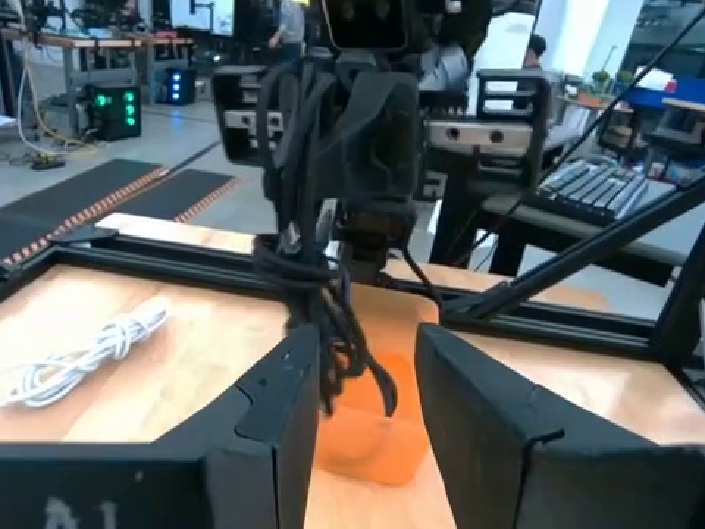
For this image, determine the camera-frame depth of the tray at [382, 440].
Along the camera's viewing axis, the tray at [382, 440] is 31.9 cm out.

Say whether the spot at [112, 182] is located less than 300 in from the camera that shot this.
Yes

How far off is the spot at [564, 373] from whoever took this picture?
The z-distance from the camera to the spot at [564, 373] is 50.8 cm.

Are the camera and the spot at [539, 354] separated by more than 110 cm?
No

